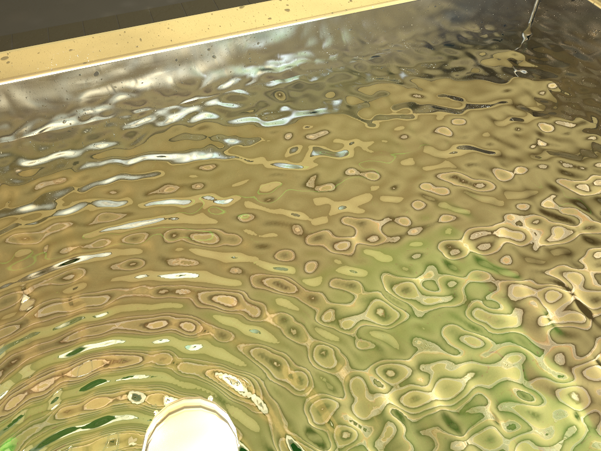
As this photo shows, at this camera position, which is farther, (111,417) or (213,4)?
(213,4)

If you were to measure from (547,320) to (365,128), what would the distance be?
436 millimetres

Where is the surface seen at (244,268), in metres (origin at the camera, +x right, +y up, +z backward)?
(-0.08, -0.07, -0.73)

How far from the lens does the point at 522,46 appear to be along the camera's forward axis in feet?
3.58

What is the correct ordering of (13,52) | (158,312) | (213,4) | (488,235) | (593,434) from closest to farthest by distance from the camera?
(593,434) → (158,312) → (488,235) → (13,52) → (213,4)

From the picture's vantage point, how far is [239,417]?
1.97 feet

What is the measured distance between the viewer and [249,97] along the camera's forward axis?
99cm

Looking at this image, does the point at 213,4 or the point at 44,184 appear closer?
the point at 44,184

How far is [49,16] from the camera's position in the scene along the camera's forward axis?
97.1 inches

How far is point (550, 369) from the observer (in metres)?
0.63

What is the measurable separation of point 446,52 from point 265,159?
48cm

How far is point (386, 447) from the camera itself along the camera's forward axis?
0.58 metres

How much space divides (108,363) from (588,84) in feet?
3.20

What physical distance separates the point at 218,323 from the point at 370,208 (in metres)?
0.29

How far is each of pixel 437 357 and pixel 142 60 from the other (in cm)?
68

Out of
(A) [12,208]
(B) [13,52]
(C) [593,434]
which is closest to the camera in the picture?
(C) [593,434]

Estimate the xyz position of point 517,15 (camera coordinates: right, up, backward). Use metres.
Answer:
(0.47, 0.44, -1.13)

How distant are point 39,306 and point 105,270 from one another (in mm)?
95

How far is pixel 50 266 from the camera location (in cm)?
74

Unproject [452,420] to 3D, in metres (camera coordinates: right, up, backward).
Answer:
(0.17, -0.23, -0.60)

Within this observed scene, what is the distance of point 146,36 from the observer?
3.03 feet

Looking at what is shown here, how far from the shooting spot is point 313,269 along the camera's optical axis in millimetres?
735
